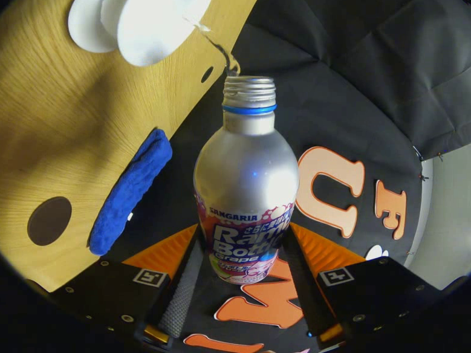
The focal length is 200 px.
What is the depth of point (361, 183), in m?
0.529
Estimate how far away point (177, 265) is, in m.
0.088
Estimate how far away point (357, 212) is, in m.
0.509
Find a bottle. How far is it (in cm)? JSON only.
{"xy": [246, 171], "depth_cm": 9.1}
